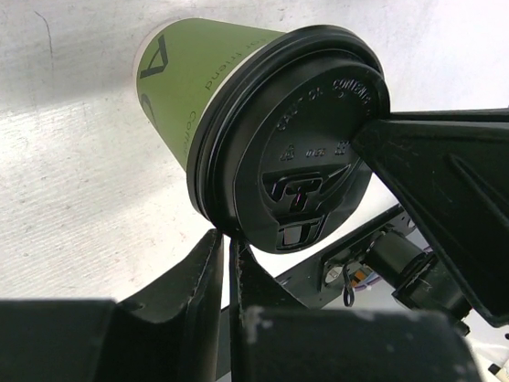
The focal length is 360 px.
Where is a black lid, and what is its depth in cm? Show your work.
Pixel: (277, 176)
Edges: (242, 237), (346, 30)
Span in pixels = √((346 - 242)² + (237 - 30)²) = 232 px
Real span ≈ 7.9 cm
Distance = focal length · real span / span in pixels = 360 · 7.9 / 232 = 12.3 cm
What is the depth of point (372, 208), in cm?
43.9
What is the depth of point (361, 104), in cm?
13.2
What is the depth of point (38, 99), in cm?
17.4
